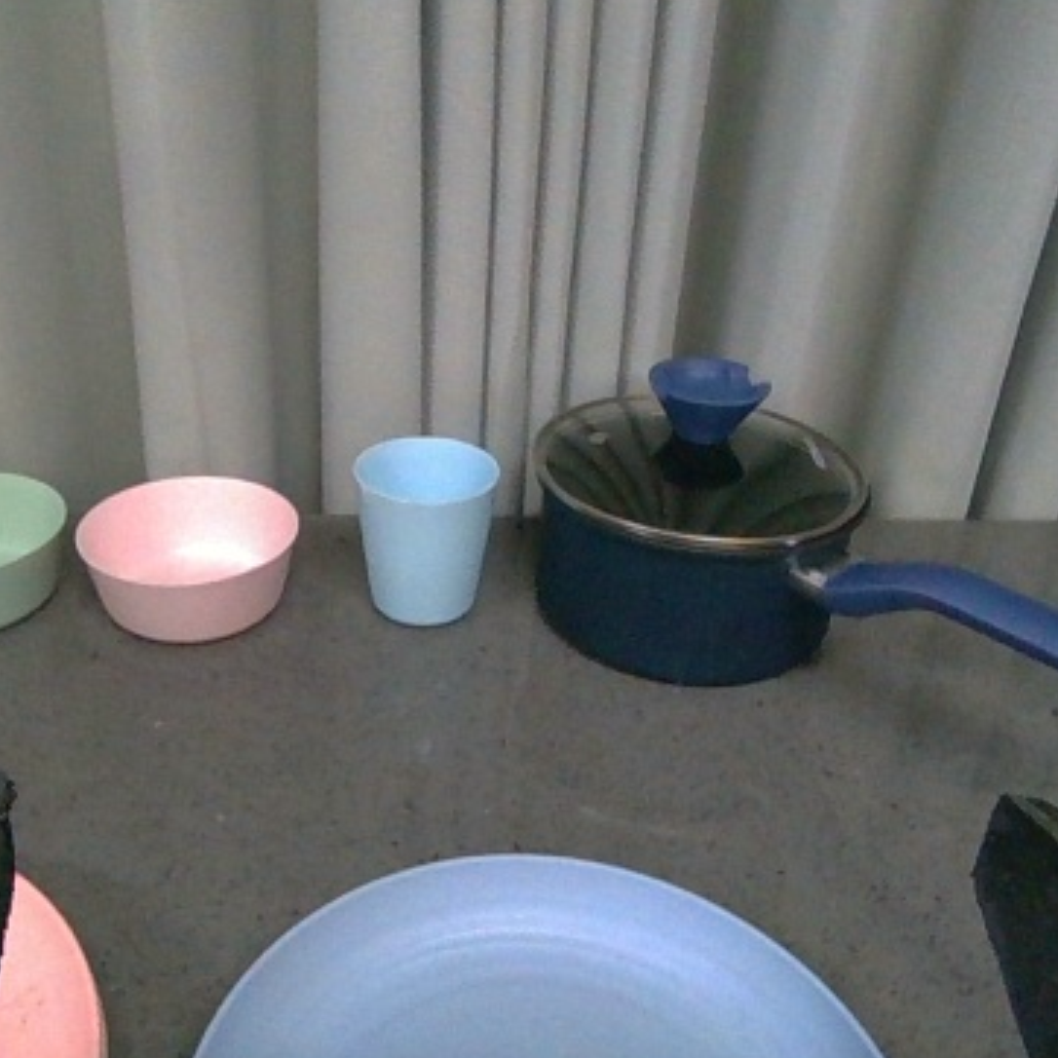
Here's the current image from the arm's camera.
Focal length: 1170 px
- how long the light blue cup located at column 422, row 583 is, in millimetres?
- Roughly 103 millimetres.
